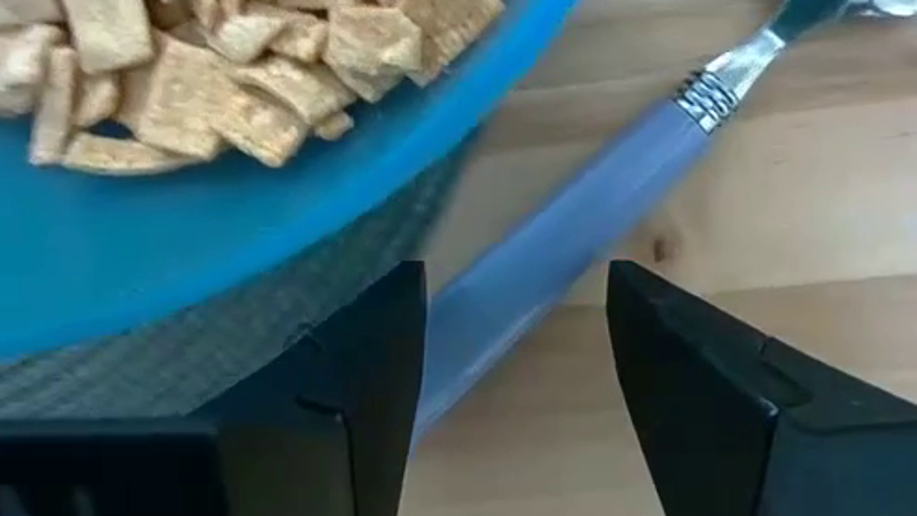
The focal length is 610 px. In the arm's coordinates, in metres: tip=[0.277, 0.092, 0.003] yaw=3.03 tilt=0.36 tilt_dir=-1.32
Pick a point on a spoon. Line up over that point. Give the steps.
Spoon: at (770, 27)
Spot straight below the gripper: (533, 288)
Gap right in the picture ≈ 0.046 m
Gap up in the picture ≈ 0.050 m
Picture right, in the arm's axes = (cos(yaw), sin(yaw)) = (cos(3.03), sin(3.03)) = (-0.994, 0.111)
Picture up, in the arm's axes = (-sin(yaw), cos(yaw)) = (-0.111, -0.994)
Move = gap right × picture right + gap up × picture up = 0.046 × (-0.994, 0.111) + 0.050 × (-0.111, -0.994) = (-0.051, -0.045) m
New position = tip + move = (0.277, 0.092) + (-0.051, -0.045) = (0.226, 0.047) m
Length of the move = √((-0.051)² + (-0.045)²) = 0.068 m
Lined up before the move (within 0.02 m)? 0.068 ≥ 0.02, so no
